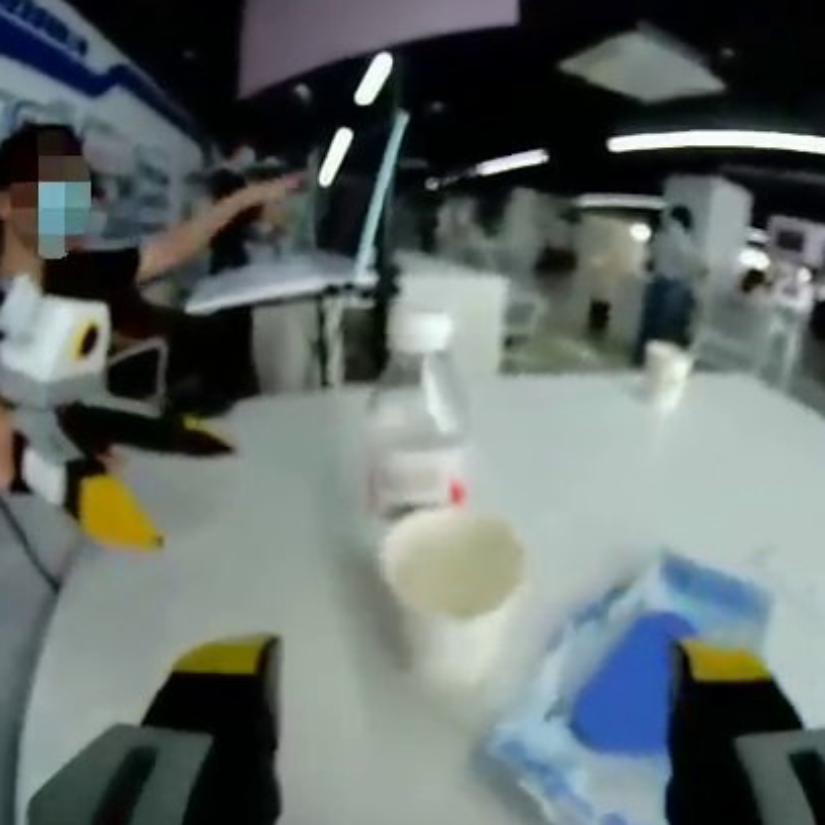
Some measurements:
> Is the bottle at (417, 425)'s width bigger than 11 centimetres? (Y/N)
N.
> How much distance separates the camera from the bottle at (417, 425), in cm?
21.0 centimetres.
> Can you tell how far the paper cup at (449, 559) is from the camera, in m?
0.231 metres.
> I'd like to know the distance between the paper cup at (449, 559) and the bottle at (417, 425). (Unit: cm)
7.6 centimetres.
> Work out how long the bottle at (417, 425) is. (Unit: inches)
4.0 inches.
